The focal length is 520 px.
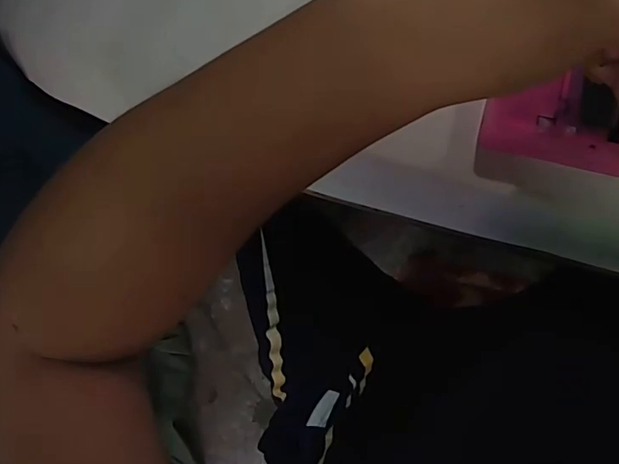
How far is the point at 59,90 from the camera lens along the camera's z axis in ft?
1.630

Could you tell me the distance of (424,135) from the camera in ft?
1.218

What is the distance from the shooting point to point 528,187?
1.147 ft

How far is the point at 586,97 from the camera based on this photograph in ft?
1.016

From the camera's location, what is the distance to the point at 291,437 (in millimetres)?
538

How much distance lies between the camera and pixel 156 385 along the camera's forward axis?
3.856 feet

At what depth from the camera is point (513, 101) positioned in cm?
32.7

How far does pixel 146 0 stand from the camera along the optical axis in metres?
0.457
